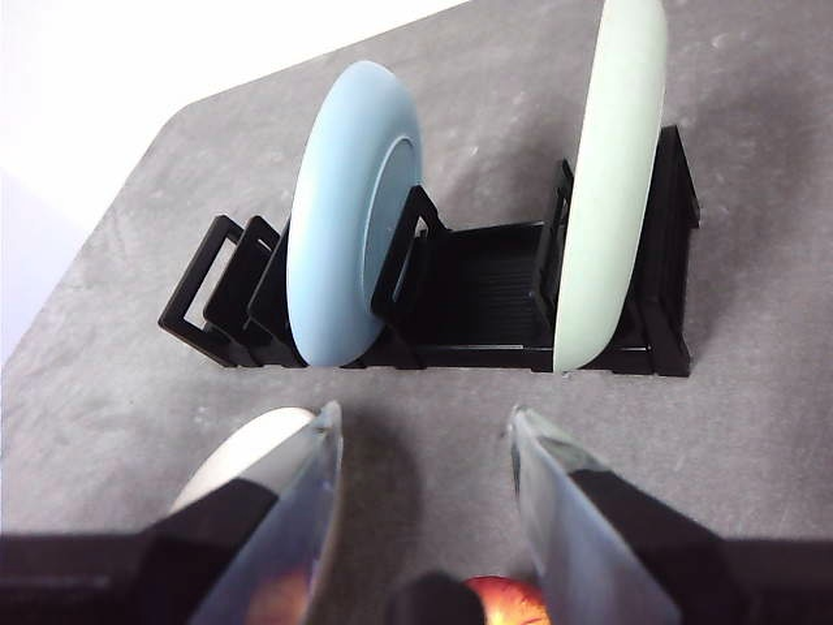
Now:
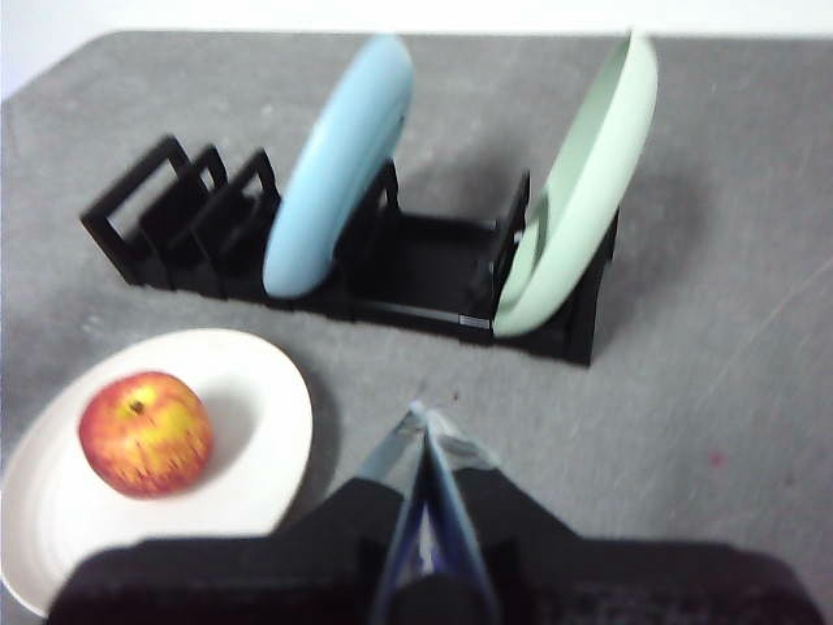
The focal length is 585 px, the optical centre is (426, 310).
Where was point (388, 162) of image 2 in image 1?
[413, 187]
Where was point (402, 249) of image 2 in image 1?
[459, 272]
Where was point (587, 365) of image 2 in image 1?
[686, 374]
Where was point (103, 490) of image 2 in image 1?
hidden
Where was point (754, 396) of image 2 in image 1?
out of view
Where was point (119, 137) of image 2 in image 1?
[198, 216]
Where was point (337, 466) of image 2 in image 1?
[428, 537]
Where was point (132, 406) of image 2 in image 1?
hidden
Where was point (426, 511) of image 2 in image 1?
on the gripper
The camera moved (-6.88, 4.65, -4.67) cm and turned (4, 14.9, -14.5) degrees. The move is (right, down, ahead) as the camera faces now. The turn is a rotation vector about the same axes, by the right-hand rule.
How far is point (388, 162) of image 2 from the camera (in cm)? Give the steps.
Same point in image 1: (413, 187)
Lens distortion: small
Without the rotation = (413, 187) rotated by (-4, -14.9, 14.5) degrees = (287, 207)
Disparity in x = 287 - 388 = -101 px
Pixels from centre = 287 - 426 = -139 px
Depth = (focal length · move right - pixels from centre · move ahead) / disparity = (585 · (-6.88) - (-139) · (-4.67)) / (-101) = (-4024.8 - 649.13) / (-101) = -4673.93 / (-101) = 46.3 cm
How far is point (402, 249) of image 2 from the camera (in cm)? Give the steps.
Same point in image 1: (459, 272)
Lens distortion: small
Without the rotation = (459, 272) rotated by (-4, -14.9, 14.5) degrees = (310, 303)
Disparity in x = 310 - 402 = -92 px
Pixels from centre = 310 - 426 = -116 px
Depth = (focal length · move right - pixels from centre · move ahead) / disparity = (585 · (-6.88) - (-116) · (-4.67)) / (-92) = (-4024.8 - 541.72) / (-92) = -4566.52 / (-92) = 49.6 cm
